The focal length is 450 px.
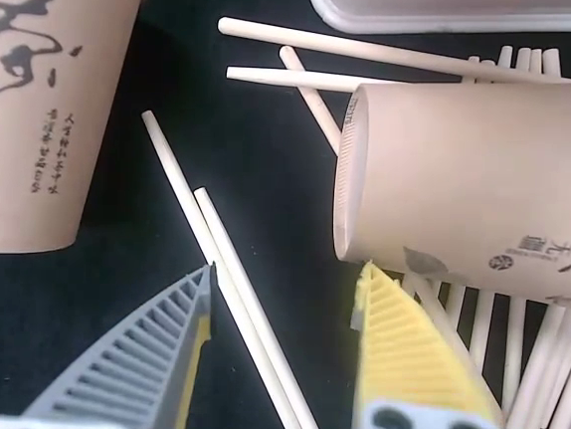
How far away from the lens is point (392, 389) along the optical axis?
0.280ft

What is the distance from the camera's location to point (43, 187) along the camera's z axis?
135 millimetres

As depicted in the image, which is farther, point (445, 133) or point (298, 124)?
point (298, 124)

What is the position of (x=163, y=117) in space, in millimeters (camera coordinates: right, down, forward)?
(-48, -38, 175)

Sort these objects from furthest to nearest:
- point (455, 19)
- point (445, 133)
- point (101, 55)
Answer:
point (455, 19) → point (101, 55) → point (445, 133)

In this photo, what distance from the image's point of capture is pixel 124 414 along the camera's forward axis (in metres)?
0.078

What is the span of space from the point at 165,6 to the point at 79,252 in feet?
0.335

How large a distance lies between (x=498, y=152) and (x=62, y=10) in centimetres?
11.9

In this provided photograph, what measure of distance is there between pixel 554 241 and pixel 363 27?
4.09 inches

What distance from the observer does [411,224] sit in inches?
4.42

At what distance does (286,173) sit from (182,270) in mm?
55

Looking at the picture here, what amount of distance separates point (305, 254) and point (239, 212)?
0.030 metres

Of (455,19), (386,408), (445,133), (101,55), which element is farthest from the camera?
(455,19)

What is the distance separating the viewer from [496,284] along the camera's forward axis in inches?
4.76

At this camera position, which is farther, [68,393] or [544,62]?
[544,62]

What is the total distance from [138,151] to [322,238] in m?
0.079

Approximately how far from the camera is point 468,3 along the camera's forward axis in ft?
0.534

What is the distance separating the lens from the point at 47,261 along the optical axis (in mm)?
171

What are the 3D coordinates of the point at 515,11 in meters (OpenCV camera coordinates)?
(0.084, -0.074, 0.170)

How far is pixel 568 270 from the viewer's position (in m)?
0.116

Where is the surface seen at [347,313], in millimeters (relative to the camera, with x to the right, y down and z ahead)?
(24, 37, 174)

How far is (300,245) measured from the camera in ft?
0.572
